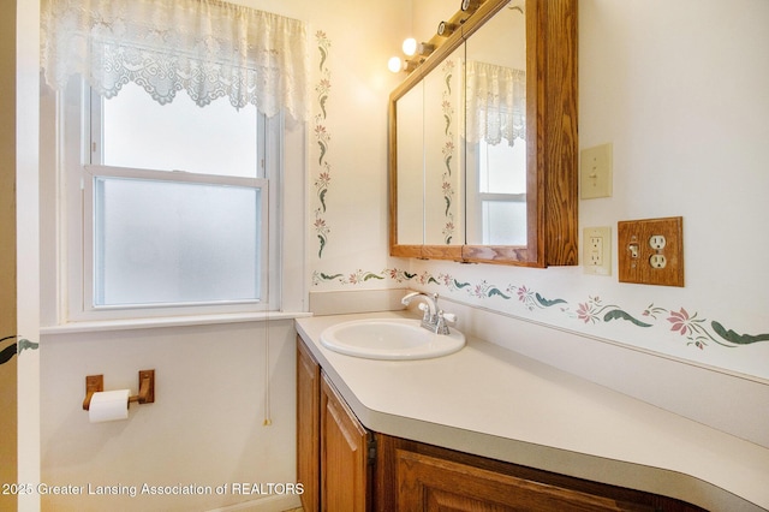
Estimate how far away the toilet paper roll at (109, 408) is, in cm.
118.9
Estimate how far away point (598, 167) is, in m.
0.835
